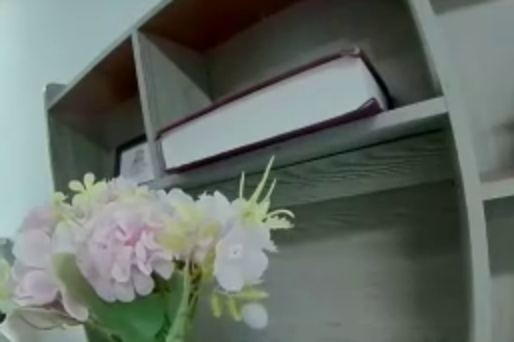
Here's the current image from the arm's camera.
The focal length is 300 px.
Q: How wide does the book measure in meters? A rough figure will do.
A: Roughly 0.05 m.
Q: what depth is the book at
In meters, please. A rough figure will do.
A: Roughly 0.21 m.
